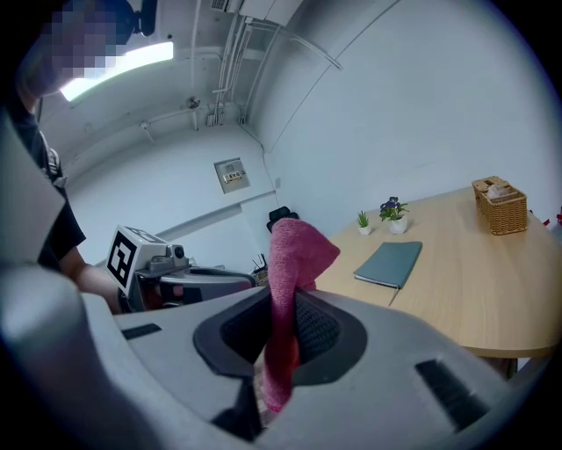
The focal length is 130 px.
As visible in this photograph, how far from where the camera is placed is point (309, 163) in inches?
62.99

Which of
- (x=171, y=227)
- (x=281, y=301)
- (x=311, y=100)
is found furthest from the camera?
(x=171, y=227)

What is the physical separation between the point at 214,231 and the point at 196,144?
5.303ft

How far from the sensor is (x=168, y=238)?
1.673m

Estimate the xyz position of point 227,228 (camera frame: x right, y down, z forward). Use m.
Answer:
(-0.899, 0.118, 2.089)

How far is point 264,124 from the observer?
2025 mm

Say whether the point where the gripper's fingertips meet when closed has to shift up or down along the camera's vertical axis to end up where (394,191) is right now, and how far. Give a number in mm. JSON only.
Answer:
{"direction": "up", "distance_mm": 299}

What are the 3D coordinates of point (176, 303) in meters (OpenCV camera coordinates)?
(-0.118, 0.092, 0.109)

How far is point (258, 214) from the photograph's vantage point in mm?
2277

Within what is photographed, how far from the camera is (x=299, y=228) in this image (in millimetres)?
113

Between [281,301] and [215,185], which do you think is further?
[215,185]

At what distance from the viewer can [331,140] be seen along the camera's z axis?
3.933 ft

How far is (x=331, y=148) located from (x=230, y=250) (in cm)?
202.9

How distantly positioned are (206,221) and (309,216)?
5.418 ft

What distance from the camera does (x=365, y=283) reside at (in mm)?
322

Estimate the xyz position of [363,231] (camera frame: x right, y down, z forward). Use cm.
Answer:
(43.7, 5.7, 63.7)

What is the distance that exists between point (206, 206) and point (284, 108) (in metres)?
1.861

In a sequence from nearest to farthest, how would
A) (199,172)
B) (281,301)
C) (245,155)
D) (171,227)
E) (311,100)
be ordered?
(281,301), (311,100), (171,227), (199,172), (245,155)

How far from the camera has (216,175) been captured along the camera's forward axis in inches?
80.49

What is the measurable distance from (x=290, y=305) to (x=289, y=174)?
212.5 cm

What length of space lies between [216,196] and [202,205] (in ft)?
0.876

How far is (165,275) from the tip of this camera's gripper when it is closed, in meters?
0.130

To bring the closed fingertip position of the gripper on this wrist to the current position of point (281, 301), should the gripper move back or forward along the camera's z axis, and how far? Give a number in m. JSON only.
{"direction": "back", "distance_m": 0.019}

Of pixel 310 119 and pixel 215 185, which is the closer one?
pixel 310 119

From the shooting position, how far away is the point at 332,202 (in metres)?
1.537

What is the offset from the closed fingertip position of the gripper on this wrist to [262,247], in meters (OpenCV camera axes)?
(-0.320, 0.400, 2.106)

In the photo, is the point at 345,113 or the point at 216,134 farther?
the point at 216,134
